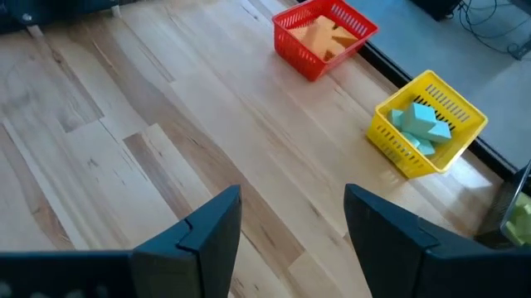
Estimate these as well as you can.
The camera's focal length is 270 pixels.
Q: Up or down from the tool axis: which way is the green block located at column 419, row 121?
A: Down.
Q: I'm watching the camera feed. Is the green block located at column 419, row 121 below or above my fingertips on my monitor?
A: Above.
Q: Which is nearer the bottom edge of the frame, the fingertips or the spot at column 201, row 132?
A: The fingertips.
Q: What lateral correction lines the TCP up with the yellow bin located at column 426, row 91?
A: 23.8 cm right.
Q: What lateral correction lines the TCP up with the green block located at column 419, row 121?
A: 18.5 cm right.
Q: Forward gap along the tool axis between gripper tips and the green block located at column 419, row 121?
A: Approx. 24.8 cm.
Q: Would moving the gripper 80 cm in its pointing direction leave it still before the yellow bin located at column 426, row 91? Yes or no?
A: No.
